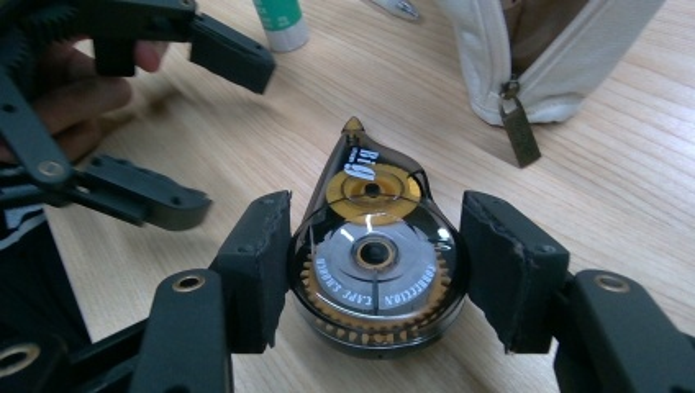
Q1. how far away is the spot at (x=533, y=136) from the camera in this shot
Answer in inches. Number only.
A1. 5.4

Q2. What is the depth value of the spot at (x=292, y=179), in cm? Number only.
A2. 15.9

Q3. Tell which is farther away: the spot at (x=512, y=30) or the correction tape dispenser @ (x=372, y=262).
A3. spot at (x=512, y=30)

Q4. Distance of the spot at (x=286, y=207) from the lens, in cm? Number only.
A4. 9.0

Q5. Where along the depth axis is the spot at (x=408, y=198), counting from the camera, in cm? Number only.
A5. 9.7

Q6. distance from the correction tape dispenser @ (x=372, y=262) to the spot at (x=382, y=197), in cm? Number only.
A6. 2.1

